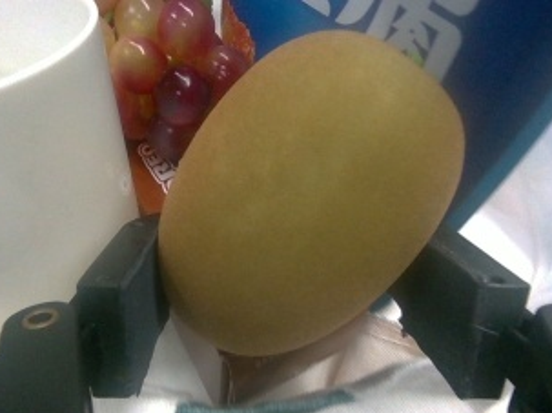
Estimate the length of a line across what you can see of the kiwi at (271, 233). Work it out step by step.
True span ≈ 6.3 cm
Edge pixels: (195, 326), (414, 63)
Span in the image = √((414 - 195)² + (326 - 63)²) = 342 px
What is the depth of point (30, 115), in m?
0.075
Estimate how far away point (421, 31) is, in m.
0.096
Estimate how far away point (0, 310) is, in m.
0.109
